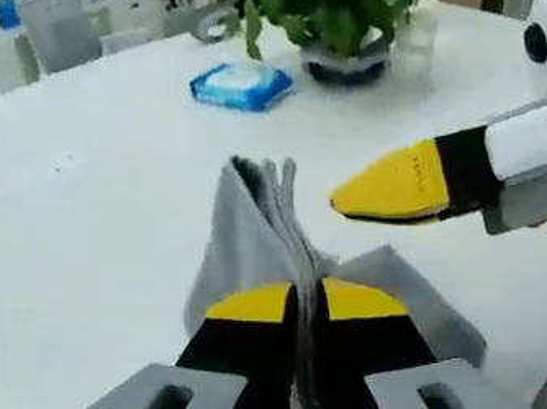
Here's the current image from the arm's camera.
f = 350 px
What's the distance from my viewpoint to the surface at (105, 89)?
0.70 meters
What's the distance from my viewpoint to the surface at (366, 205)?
0.14 meters
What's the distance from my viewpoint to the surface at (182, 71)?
0.74 meters
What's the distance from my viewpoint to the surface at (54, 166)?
0.48 meters
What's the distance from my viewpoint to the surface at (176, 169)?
0.45 meters
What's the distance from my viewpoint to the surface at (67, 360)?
0.25 meters
